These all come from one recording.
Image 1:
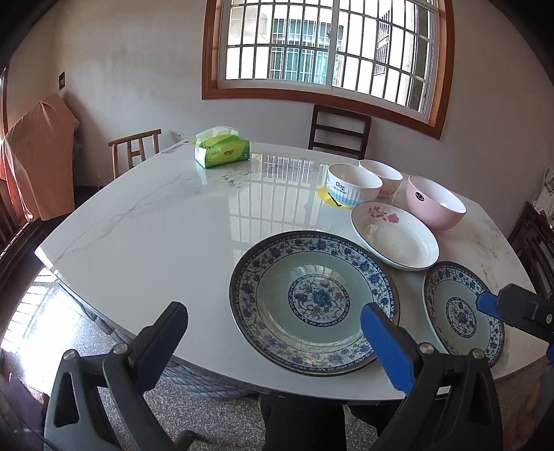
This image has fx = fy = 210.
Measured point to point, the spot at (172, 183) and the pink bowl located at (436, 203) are 546 mm apart.
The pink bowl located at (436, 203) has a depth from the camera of 292 mm.
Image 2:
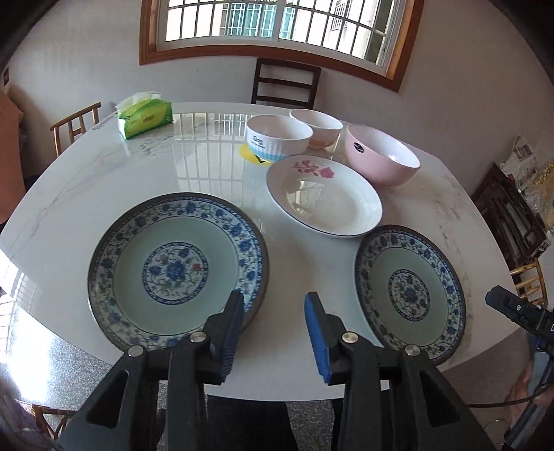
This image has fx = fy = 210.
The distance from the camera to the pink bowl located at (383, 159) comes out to 274 mm.
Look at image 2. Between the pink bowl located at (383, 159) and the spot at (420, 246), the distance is 142 mm.
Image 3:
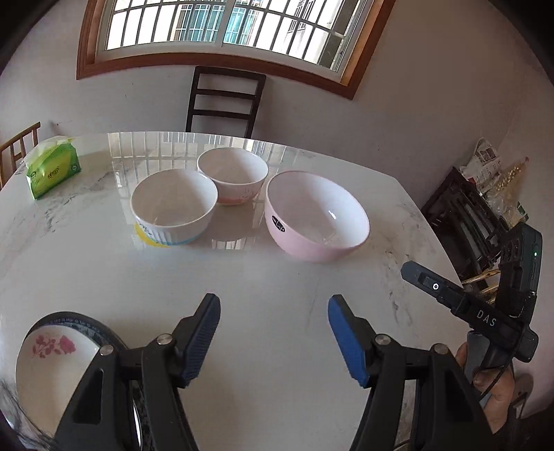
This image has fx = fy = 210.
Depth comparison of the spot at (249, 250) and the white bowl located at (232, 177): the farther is the white bowl located at (232, 177).
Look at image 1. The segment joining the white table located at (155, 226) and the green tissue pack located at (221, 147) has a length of 279 mm.
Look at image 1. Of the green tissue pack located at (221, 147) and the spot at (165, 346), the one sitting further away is the green tissue pack located at (221, 147).
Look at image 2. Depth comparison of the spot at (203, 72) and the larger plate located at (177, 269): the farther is the spot at (203, 72).
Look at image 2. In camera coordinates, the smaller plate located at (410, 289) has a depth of 224 mm.
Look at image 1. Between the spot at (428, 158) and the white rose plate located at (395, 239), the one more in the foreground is the white rose plate located at (395, 239).
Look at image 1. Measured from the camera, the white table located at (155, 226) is 317 mm away.
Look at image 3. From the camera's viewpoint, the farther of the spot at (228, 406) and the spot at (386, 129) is the spot at (386, 129).
